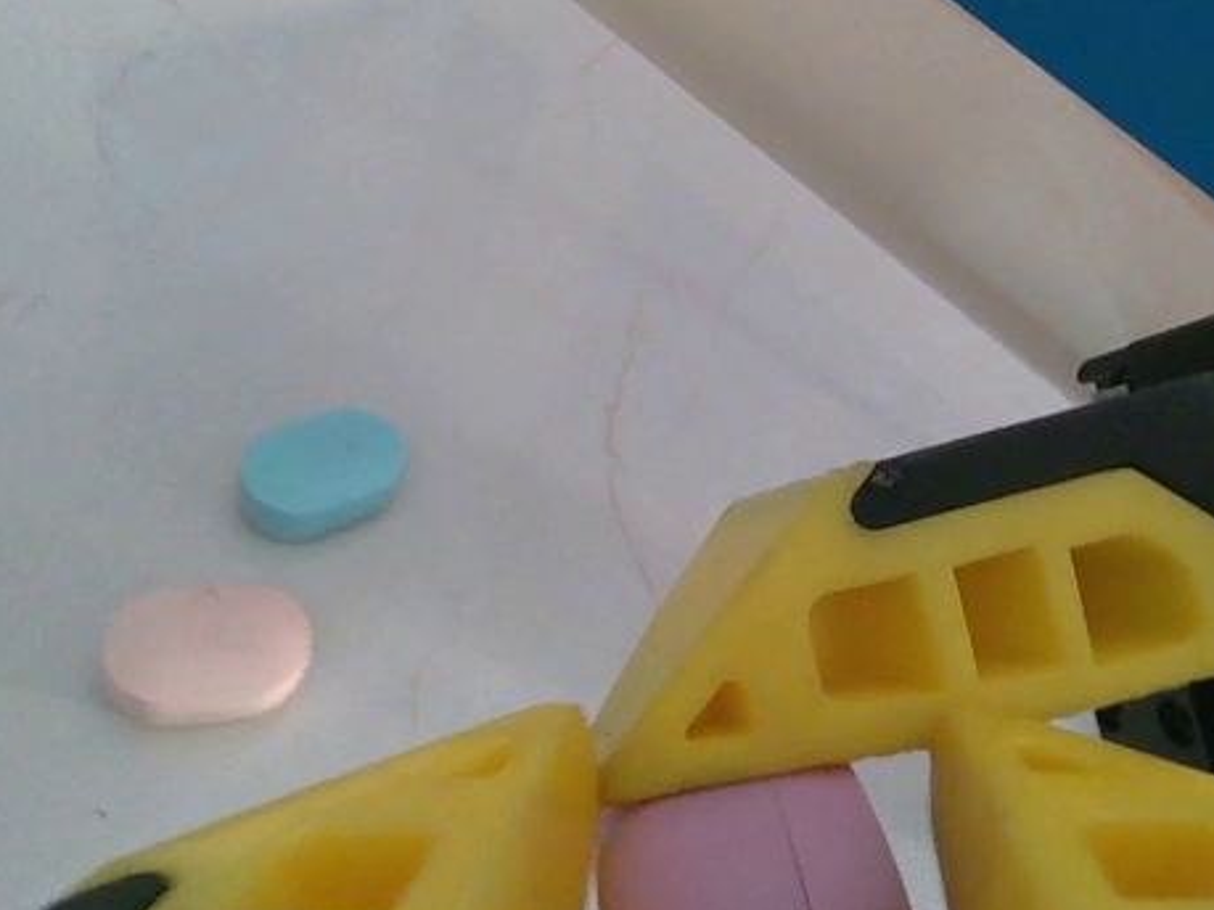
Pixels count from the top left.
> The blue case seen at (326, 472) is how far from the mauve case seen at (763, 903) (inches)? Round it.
13 in
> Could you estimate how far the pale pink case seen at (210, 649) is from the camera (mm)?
333 mm
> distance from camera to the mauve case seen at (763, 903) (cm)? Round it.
8 cm
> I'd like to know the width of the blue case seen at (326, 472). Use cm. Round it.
6 cm
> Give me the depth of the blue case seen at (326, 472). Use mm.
382 mm
